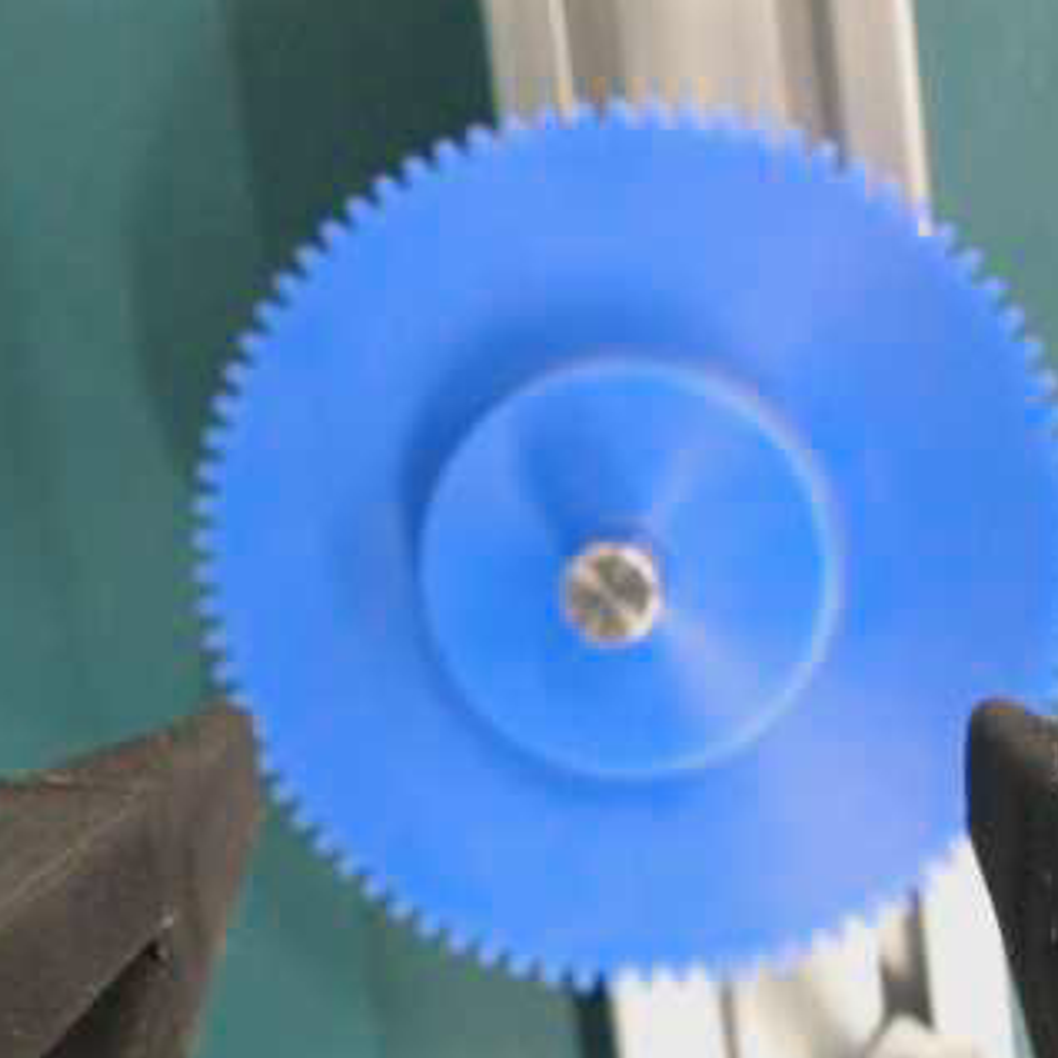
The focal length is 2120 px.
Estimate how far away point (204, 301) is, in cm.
33.7
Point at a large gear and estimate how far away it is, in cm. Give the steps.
Position in the image: (643, 487)
Edges: (373, 887), (892, 195)
Size in pixels = √((892 − 373)² + (887 − 195)²) = 865 px
True size ≈ 12.0 cm
Distance from the camera = focal length × true size / size in pixels = 2120 × 12.0 / 865 = 29.4 cm
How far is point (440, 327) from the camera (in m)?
0.287
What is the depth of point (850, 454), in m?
0.285
